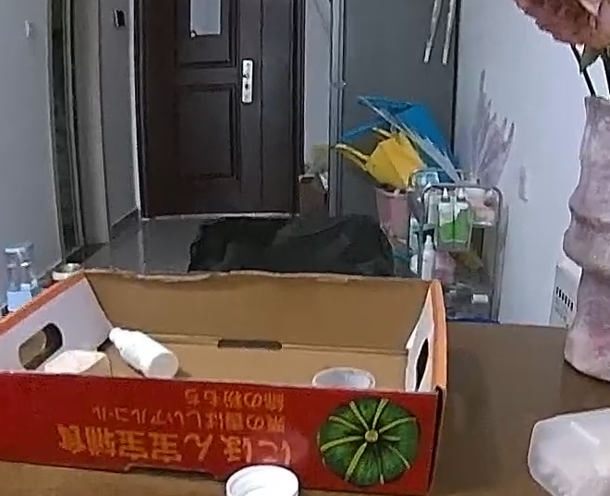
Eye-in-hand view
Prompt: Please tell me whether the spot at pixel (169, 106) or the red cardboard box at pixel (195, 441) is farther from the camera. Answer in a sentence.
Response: Of the spot at pixel (169, 106) and the red cardboard box at pixel (195, 441), the camera is farther from the spot at pixel (169, 106).

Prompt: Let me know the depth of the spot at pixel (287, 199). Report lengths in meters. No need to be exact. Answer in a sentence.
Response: Along the camera's viewing axis, the spot at pixel (287, 199) is 5.1 m out.

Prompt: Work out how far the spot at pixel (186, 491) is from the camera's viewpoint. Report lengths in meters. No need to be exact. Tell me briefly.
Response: The spot at pixel (186, 491) sits 0.4 m from the camera.

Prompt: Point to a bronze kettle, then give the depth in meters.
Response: I don't see any bronze kettle in this image.

